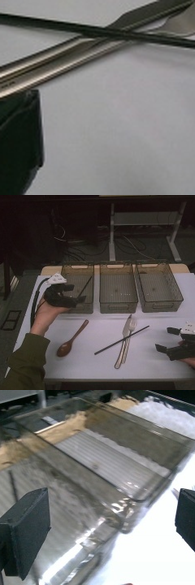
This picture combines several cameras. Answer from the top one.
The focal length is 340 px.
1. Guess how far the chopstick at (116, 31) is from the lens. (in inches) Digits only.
8
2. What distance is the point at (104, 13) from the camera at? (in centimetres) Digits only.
23
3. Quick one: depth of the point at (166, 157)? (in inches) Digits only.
6
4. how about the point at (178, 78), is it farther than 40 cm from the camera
no
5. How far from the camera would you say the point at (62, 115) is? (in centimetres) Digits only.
19
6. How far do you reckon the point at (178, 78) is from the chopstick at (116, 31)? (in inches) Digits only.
2
